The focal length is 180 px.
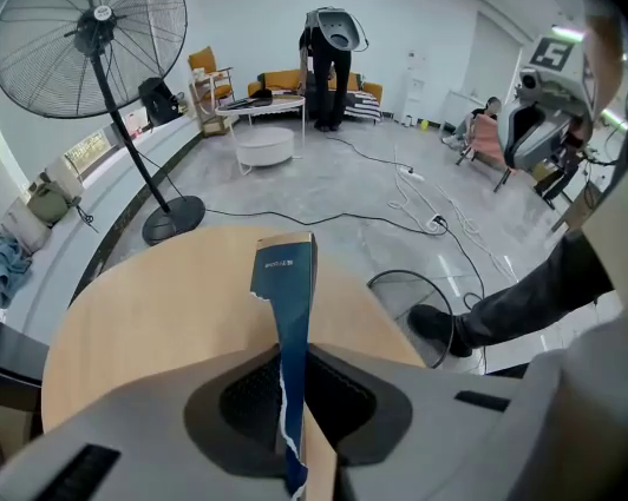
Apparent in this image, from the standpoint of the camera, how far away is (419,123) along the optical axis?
2.696m

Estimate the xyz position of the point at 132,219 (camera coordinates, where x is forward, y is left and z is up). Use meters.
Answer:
(0.884, 1.254, 0.233)

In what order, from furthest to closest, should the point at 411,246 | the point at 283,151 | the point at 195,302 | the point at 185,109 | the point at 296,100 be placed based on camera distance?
the point at 185,109 → the point at 283,151 → the point at 296,100 → the point at 411,246 → the point at 195,302

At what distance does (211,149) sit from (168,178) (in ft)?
1.940

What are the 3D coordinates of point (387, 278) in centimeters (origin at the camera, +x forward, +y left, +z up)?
(72.5, -31.0, -11.7)

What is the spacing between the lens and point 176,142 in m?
1.317

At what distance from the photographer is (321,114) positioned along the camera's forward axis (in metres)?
1.804

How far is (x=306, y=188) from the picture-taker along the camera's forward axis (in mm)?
1093

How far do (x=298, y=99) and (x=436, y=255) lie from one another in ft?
4.069

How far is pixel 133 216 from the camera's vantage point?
35.28 inches

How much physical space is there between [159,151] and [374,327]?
6.267 feet

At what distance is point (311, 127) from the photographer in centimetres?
194.2

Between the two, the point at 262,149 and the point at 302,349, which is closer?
the point at 302,349

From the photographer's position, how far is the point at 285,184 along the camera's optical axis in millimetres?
1110

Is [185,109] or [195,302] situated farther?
[185,109]

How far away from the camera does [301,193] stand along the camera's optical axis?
1054mm

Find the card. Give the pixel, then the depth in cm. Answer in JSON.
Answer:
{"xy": [287, 279], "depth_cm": 11.4}

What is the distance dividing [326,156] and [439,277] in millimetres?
1227
